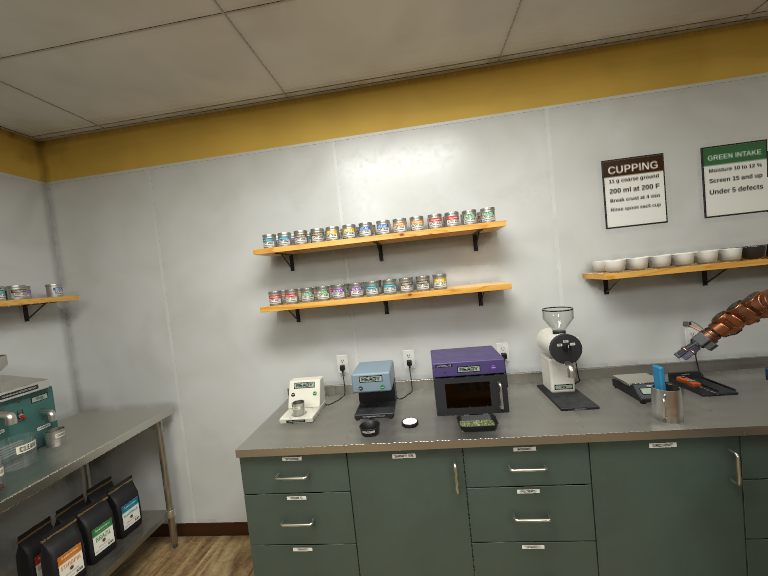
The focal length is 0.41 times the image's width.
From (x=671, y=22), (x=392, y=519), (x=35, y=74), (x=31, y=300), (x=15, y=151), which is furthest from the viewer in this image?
(x=15, y=151)

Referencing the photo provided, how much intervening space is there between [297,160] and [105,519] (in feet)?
7.472

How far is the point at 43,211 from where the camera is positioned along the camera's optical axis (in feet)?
7.107

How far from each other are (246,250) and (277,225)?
255mm

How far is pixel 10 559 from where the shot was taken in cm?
183.2

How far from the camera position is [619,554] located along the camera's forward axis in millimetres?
1347

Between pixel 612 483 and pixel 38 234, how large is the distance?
342.6cm

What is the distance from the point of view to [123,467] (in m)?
2.250

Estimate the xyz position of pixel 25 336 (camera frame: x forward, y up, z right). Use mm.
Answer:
(2002, -293, -2167)

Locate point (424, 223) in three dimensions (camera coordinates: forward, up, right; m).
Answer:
(1.948, 0.379, 0.238)

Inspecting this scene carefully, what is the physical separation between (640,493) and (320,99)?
248.5 centimetres

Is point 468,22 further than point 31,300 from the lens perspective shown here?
No

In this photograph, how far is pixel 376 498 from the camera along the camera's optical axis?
1.443 meters

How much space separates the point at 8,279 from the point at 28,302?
0.980 ft

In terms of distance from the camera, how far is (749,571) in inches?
51.08

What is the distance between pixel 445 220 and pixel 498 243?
37.9 centimetres

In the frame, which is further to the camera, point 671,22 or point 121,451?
point 121,451

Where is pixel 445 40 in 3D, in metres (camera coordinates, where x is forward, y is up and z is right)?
(1.624, 1.213, 0.301)

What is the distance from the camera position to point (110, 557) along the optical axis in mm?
1782

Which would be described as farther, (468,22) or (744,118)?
(744,118)

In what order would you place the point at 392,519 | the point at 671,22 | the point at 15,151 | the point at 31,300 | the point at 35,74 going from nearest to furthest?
the point at 392,519
the point at 35,74
the point at 671,22
the point at 31,300
the point at 15,151

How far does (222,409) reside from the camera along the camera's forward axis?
7.052ft

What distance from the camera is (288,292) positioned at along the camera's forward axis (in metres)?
1.843
